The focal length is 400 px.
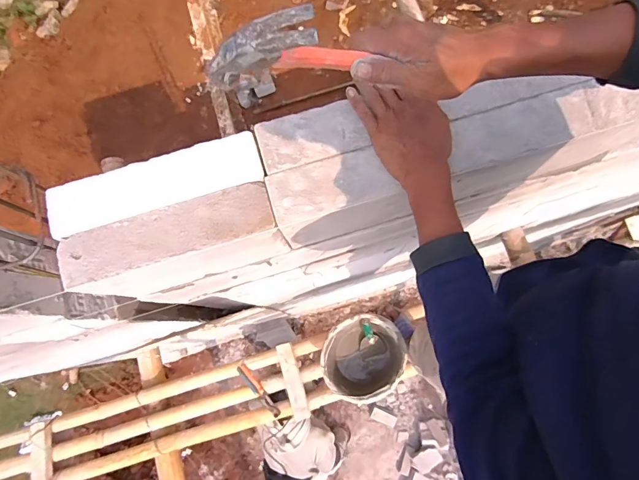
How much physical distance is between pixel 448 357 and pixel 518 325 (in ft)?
0.260

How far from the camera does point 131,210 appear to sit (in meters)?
0.541

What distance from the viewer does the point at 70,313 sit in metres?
0.748

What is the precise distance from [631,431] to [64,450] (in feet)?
5.749

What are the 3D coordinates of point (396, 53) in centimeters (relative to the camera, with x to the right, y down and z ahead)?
(7.3, -17.7, 37.6)

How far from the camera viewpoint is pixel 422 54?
0.369 meters

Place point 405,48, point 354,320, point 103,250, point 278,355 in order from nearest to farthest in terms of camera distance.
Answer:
point 405,48, point 103,250, point 354,320, point 278,355

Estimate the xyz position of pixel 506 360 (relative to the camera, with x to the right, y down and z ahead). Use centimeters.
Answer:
(16.9, 10.9, 35.8)

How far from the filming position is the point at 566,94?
54.5 centimetres

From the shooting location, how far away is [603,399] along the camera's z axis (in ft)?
0.773

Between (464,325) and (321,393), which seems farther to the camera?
(321,393)

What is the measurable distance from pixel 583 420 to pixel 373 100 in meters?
0.423

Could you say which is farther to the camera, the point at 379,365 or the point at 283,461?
the point at 283,461

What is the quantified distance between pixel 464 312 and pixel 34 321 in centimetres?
68.8

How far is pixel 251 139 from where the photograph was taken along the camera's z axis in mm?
550

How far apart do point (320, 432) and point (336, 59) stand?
5.832 feet

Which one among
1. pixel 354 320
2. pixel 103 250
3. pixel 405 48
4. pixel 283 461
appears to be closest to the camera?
pixel 405 48

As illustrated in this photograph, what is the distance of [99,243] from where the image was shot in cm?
53.4

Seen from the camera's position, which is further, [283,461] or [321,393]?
[283,461]

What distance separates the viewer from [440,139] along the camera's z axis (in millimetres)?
521

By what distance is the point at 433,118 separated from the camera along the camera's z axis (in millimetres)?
530

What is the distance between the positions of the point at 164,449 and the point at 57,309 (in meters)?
0.966

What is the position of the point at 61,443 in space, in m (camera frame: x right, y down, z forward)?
(-0.933, 0.733, 1.426)
